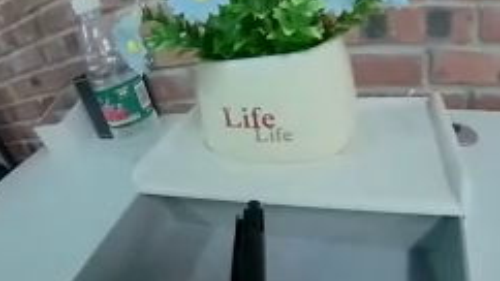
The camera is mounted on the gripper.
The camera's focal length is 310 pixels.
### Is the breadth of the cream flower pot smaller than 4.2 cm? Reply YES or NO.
NO

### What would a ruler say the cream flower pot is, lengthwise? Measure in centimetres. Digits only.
11.7

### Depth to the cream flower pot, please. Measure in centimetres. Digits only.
19.9

